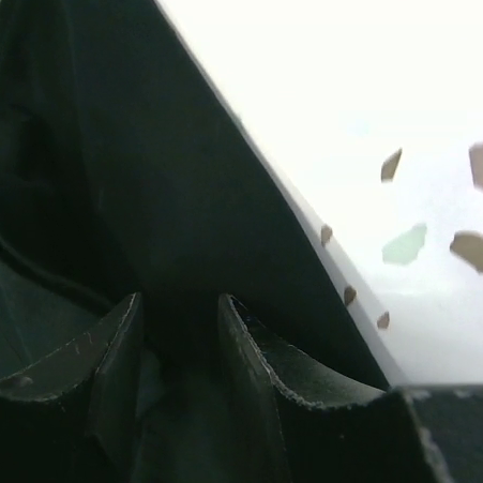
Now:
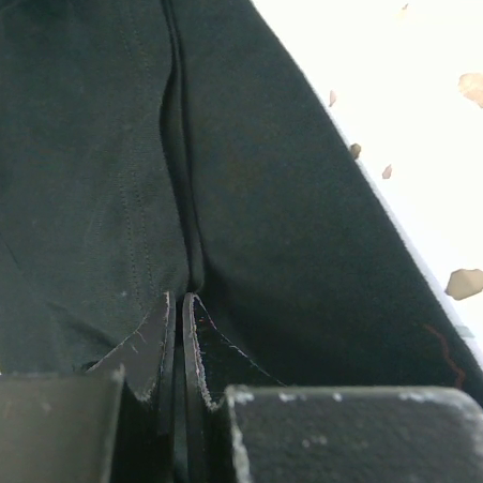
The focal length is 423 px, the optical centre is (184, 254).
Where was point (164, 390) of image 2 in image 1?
on the gripper
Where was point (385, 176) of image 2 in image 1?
[381, 324]
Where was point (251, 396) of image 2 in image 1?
on the gripper
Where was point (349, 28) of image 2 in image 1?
[341, 166]
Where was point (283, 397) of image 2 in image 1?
on the gripper
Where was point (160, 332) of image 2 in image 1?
on the gripper
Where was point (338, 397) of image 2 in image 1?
on the gripper
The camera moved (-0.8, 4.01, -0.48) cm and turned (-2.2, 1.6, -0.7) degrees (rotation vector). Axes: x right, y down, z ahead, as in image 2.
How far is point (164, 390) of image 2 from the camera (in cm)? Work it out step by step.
Same point in image 1: it moves with the camera, so can't triangulate
Depth by eye ≈ 7.7 cm
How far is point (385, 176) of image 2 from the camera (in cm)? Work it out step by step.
Same point in image 1: (381, 324)
Lens distortion: small
With the camera's turn undone = (381, 324) rotated by (2.2, -1.6, 0.7) degrees = (365, 309)
Disparity in y = 309 - 176 = 133 px
Pixels from centre = 309 - 254 = 55 px
Depth = (focal length × move down - pixels from centre × move ahead) / disparity = (423 × 4.01 - 55 × (-0.48)) / 133 = (1696.23 - (-26.4)) / 133 = 1722.63 / 133 = 13.0 cm
